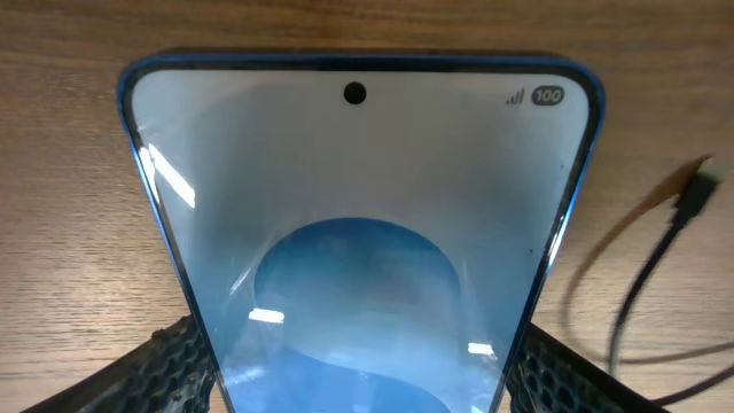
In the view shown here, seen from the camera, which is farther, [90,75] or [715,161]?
[715,161]

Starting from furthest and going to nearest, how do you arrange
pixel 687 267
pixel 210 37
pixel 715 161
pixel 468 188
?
pixel 687 267 > pixel 715 161 > pixel 210 37 > pixel 468 188

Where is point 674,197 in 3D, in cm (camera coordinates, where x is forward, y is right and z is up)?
(17.4, 14.5, 0.4)

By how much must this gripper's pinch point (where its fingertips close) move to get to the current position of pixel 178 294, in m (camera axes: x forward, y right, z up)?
(0.087, -0.092, -0.009)

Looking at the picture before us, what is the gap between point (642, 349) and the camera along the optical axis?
0.217 m

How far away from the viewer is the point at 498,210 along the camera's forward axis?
6.5 centimetres

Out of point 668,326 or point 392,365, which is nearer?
point 392,365

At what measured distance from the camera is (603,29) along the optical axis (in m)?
0.141

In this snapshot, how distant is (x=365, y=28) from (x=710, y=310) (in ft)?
0.785

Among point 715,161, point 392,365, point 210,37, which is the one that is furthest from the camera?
point 715,161

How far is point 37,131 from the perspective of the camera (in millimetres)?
146

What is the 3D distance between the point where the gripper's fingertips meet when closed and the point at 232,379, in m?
0.036

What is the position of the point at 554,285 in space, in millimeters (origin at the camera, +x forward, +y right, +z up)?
(193, 97, -41)

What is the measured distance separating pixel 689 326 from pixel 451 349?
21.1cm

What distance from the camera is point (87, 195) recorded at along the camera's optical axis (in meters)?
0.159

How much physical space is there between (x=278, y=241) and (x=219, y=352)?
4.0cm

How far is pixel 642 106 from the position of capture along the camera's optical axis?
0.506 feet

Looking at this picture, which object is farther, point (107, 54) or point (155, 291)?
point (155, 291)

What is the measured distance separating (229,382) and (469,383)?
61mm

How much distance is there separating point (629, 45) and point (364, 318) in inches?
5.85

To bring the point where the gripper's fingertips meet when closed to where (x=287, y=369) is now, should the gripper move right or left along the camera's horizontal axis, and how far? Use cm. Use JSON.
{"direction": "left", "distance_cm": 1.9}

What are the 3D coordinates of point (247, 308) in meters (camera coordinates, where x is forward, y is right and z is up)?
(0.082, -0.027, -0.022)

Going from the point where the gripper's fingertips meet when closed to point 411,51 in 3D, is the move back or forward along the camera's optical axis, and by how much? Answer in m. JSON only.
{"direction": "forward", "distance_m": 0.045}

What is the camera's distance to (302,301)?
0.260 ft

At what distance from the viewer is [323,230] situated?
70mm

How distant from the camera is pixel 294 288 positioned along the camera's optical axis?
7.8 centimetres

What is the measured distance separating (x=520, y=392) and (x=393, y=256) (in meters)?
0.053
